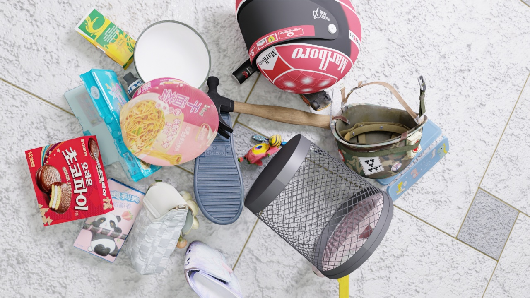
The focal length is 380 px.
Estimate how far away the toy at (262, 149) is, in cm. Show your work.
Opposite edges: (241, 162), (277, 134)
Physical size across the view ≈ 10.0 cm
Size in pixels = √((277 − 241)² + (162 − 134)²) = 46 px
Distance from the camera = focal length × physical size ÷ size in pixels = 380 × 10.0 ÷ 46 = 82.6 cm
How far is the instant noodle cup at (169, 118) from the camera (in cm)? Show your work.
Opposite edges: (119, 122), (219, 122)
Physical size across the view ≈ 19.1 cm
Size in pixels = 219 − 119 = 100 px
Distance from the camera = focal length × physical size ÷ size in pixels = 380 × 19.1 ÷ 100 = 72.6 cm
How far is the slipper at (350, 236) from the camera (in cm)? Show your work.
Opposite edges: (382, 195), (321, 266)
Physical size across the view ≈ 21.6 cm
Size in pixels = √((382 − 321)² + (266 − 195)²) = 94 px
Distance from the camera = focal length × physical size ÷ size in pixels = 380 × 21.6 ÷ 94 = 87.3 cm
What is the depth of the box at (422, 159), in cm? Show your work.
Opposite edges: (442, 131), (388, 193)
Physical size across the view ≈ 20.2 cm
Size in pixels = √((442 − 388)² + (193 − 131)²) = 82 px
Distance from the camera = focal length × physical size ÷ size in pixels = 380 × 20.2 ÷ 82 = 93.6 cm
